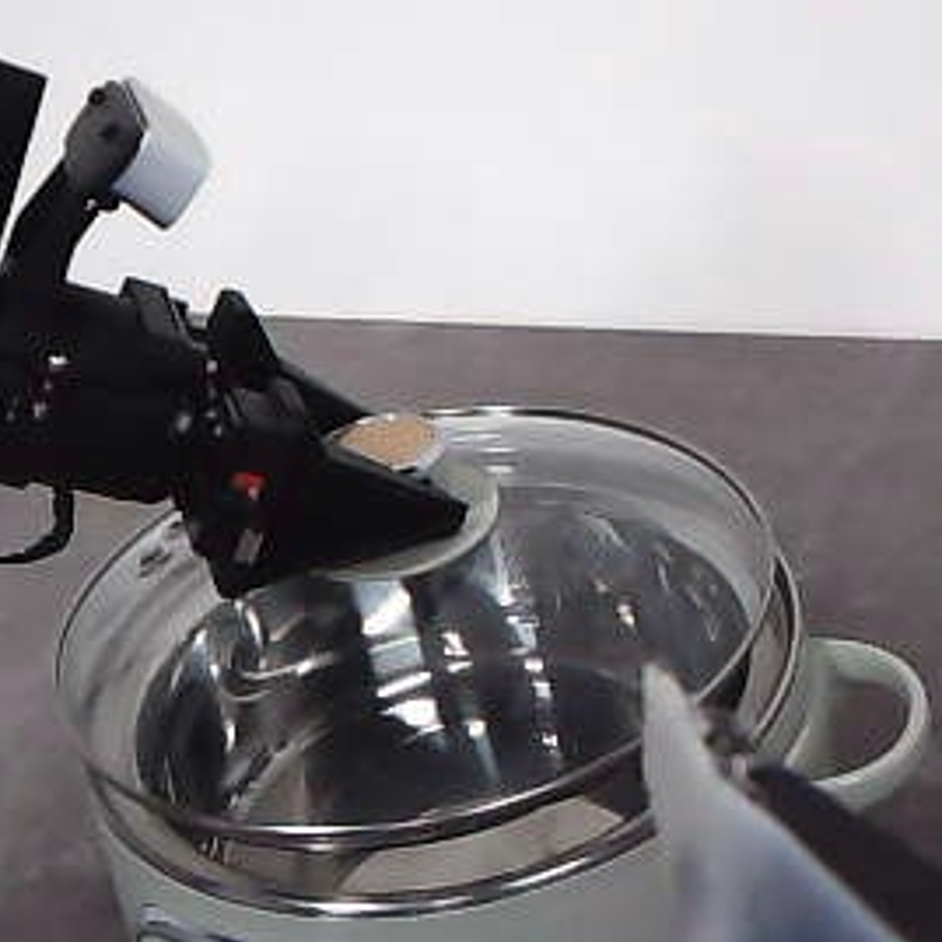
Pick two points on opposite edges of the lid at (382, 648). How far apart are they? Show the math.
Actual size: about 23.6 cm
Endpoints: (93, 769), (746, 497)
Apparent size = sqrt((746 - 93)^2 + (769 - 497)^2) = 707 px
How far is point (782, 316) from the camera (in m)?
0.926
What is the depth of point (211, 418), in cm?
42.6
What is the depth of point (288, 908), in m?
0.430
